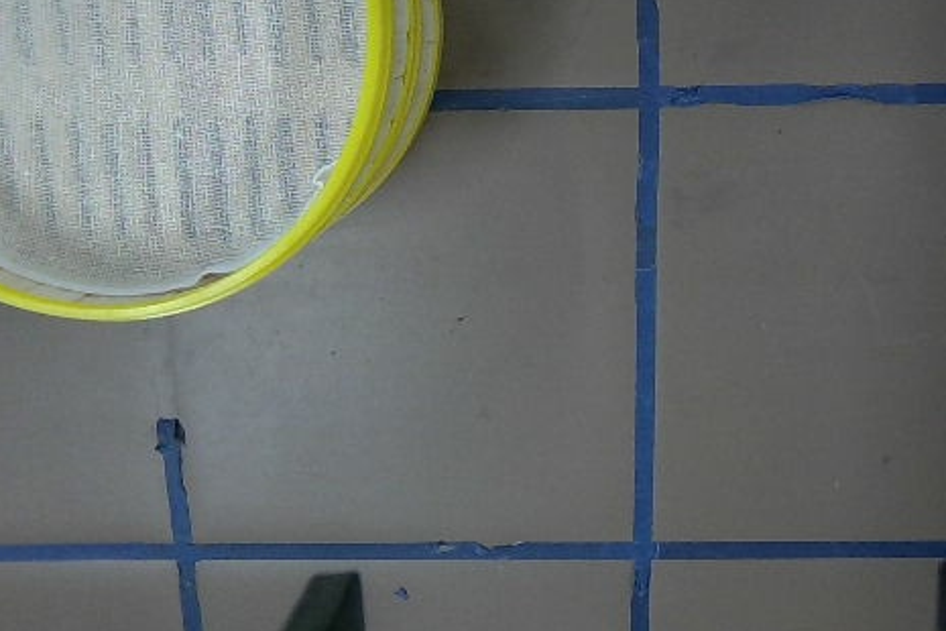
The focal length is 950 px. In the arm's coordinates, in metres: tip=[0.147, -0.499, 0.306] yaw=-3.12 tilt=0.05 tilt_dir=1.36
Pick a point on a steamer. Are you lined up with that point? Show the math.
Steamer: pixel (121, 25)
Going straight down, the gripper lands at: (607, 262)
Error right in the image ≈ -0.184 m
Error up in the image ≈ 0.113 m
Image right, in the arm's axes = (cos(yaw), sin(yaw)) = (cos(-3.12), sin(-3.12)) = (-1.000, -0.022)
Image up, in the arm's axes = (-sin(yaw), cos(yaw)) = (0.022, -1.000)
Move = error right · image right + error up · image up = -0.184 · (-1.000, -0.022) + 0.113 · (0.022, -1.000) = (0.186, -0.109) m
New position = tip + move = (0.147, -0.499) + (0.186, -0.109) = (0.333, -0.608) m
Length of the move = √(0.186² + (-0.109)²) = 0.216 m
Lined up (within 0.02 m)? 0.216 ≥ 0.02, so no
